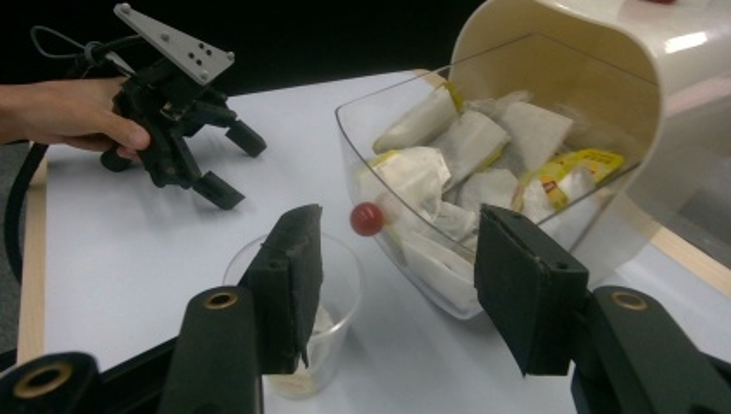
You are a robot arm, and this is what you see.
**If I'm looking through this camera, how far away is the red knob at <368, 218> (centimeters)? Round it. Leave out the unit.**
18

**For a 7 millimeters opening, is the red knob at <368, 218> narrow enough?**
no

